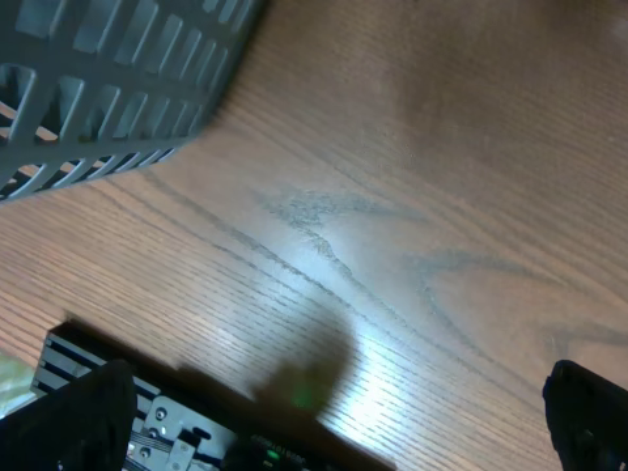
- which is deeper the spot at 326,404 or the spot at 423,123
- The spot at 326,404
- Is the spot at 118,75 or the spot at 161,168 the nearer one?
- The spot at 118,75
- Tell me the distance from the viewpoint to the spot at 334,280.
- 12.5 inches
